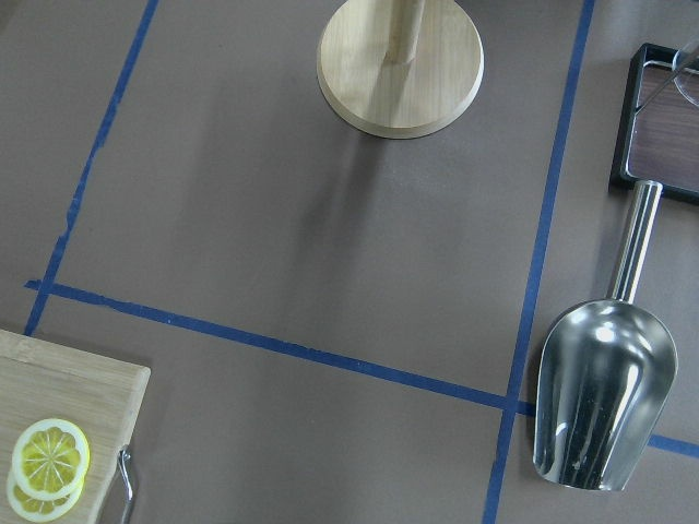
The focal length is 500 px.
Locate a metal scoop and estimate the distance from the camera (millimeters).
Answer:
(602, 405), 373 millimeters

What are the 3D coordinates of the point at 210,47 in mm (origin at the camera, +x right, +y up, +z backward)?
(-132, 200, -473)

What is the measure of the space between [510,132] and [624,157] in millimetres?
96

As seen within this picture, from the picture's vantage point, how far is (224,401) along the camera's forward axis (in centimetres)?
41.0

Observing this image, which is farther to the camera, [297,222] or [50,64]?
[50,64]

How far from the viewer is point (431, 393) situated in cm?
40.8

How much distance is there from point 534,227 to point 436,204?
0.09 m

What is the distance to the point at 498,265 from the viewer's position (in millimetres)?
427

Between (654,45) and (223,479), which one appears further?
(654,45)

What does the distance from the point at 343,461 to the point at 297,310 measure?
12.5cm

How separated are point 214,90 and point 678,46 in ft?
1.41

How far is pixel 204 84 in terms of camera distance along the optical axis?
466 mm

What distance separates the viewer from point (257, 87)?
1.522 feet

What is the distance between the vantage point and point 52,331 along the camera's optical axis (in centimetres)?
42.4

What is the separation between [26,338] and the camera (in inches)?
16.15

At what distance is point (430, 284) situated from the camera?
425 mm

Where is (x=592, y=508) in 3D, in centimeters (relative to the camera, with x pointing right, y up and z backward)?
(18.7, -19.2, -38.9)
